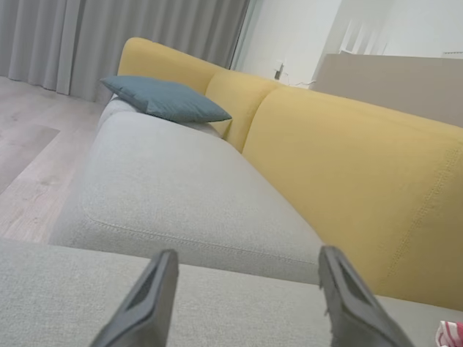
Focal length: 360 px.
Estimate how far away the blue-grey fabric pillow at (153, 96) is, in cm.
176.0
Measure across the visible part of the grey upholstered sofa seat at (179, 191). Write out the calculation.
Actual size ~ 52.0 cm
Edge pixels: (78, 176), (293, 208)
Apparent size = sqrt((293 - 78)**2 + (208 - 176)**2) = 217 px
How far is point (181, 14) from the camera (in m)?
3.277
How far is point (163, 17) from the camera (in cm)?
325.7
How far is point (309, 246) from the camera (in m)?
0.769
